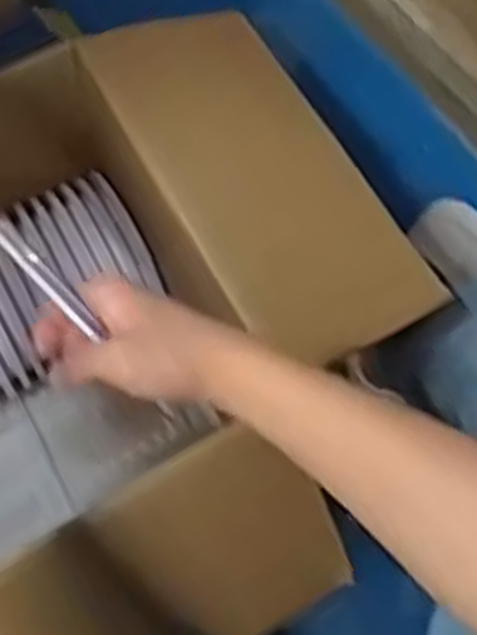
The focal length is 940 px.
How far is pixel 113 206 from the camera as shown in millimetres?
1068

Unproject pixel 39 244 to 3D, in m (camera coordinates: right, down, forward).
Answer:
(-0.222, -0.082, 1.040)

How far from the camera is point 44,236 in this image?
1049 millimetres

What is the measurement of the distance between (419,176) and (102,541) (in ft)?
2.573

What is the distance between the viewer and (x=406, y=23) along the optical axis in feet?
4.238

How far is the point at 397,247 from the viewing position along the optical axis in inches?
34.81

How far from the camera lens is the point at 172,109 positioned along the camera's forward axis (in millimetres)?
866

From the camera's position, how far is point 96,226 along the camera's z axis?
106.0cm

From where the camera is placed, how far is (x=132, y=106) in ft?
2.840

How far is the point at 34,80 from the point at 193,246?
0.252 m

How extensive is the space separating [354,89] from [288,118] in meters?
0.528

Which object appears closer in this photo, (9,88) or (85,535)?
(85,535)

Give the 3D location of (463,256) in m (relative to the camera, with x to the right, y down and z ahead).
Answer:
(0.291, -0.083, 1.246)

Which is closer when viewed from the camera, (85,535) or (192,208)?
(85,535)

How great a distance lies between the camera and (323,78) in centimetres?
138.5

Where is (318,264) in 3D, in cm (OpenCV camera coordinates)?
(7.1, -5.0, 85.9)

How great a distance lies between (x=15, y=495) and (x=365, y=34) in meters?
0.790

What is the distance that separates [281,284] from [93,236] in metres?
0.294

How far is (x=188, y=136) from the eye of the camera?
86.4 cm

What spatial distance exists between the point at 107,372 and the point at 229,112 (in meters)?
0.389
